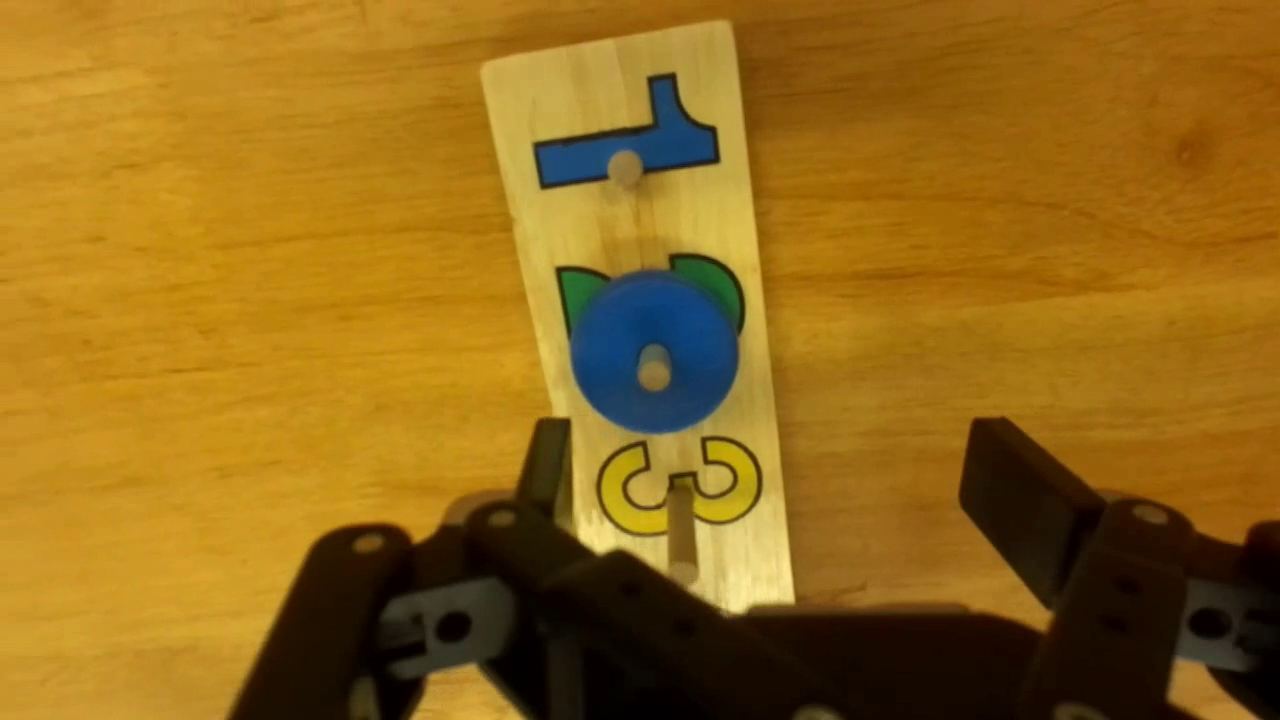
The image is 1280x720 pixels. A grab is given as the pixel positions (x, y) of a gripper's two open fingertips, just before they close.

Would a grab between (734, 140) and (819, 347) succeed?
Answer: No

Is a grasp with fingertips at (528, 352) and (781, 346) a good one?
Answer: Yes

